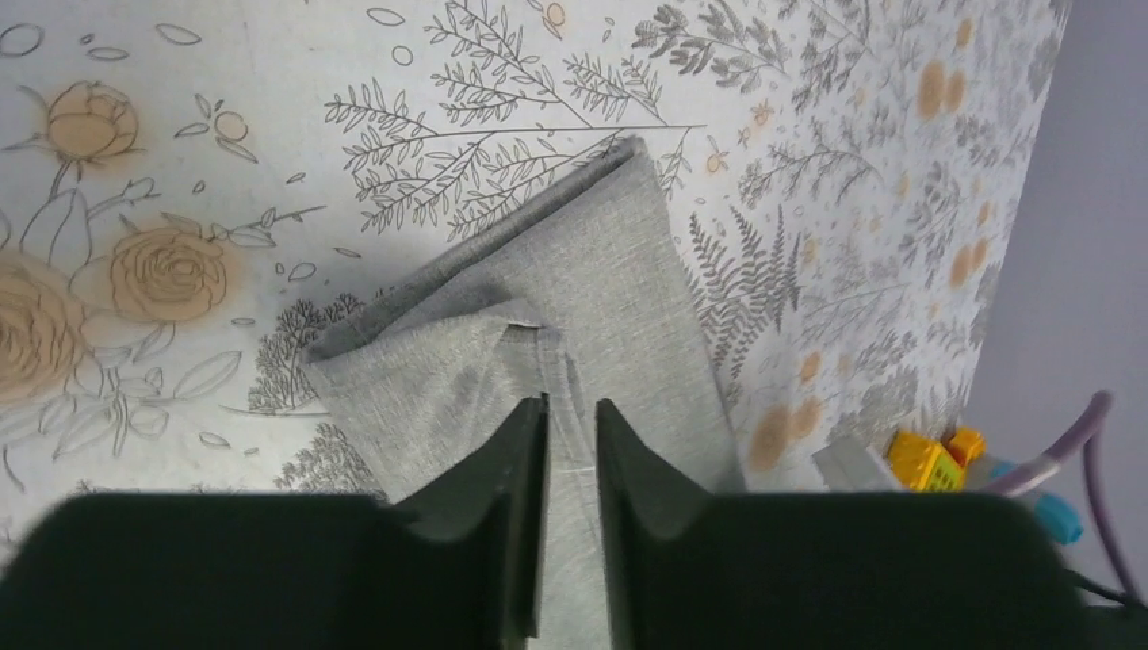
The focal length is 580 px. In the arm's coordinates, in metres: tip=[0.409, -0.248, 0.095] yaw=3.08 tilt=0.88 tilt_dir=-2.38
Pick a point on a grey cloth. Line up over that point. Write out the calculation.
Grey cloth: at (547, 310)
Spot straight below the gripper: (452, 347)
Gap right in the image ≈ 0.046 m
Gap up in the image ≈ 0.004 m
Image right, in the arm's axes = (cos(yaw), sin(yaw)) = (cos(3.08), sin(3.08)) = (-0.998, 0.062)
Image up, in the arm's axes = (-sin(yaw), cos(yaw)) = (-0.062, -0.998)
Move = gap right × image right + gap up × image up = 0.046 × (-0.998, 0.062) + 0.004 × (-0.062, -0.998) = (-0.046, -0.001) m
Goal = tip + move = (0.409, -0.248) + (-0.046, -0.001) = (0.363, -0.249) m
Distance to move = √((-0.046)² + (-0.001)²) = 0.046 m
Lined up before the move (within 0.02 m)? 0.046 ≥ 0.02, so no
